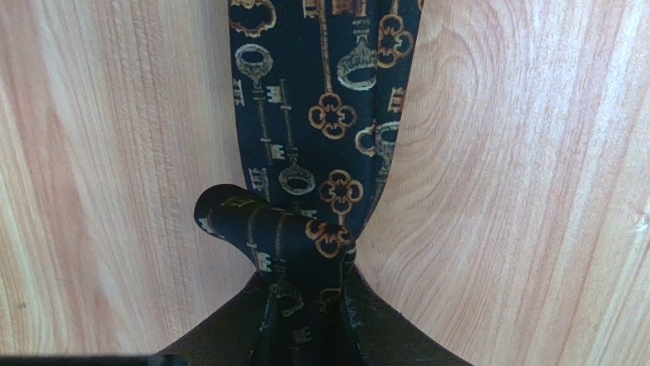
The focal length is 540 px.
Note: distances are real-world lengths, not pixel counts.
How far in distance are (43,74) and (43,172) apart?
29mm

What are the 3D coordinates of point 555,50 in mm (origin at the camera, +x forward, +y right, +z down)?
(120, 51, -29)

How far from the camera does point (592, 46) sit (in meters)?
0.119

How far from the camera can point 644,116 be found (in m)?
0.125

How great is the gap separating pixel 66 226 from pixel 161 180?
0.037 meters

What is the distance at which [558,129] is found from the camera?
128mm

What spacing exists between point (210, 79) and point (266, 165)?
25mm

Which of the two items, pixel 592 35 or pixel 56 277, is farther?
pixel 56 277

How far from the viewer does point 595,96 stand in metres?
0.124

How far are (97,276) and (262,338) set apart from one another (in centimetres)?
10.0

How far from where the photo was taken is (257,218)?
11.8 cm

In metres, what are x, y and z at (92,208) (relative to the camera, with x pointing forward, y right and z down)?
(0.154, -0.067, 0.007)

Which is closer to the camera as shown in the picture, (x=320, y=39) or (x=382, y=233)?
(x=320, y=39)

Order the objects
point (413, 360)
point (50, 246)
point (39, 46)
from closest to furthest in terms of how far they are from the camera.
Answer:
point (413, 360)
point (39, 46)
point (50, 246)

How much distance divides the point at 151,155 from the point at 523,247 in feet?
0.336

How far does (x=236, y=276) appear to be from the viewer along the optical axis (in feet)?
0.523

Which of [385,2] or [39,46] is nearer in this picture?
[385,2]

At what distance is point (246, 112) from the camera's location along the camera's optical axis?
125 millimetres

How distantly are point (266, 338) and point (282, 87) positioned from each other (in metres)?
0.056

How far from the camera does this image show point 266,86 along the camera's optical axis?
0.120 meters

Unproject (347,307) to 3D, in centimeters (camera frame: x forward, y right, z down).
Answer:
(10.0, 0.4, 2.3)

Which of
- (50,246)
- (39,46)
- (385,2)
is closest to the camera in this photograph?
(385,2)

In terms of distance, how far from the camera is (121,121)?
0.140 m
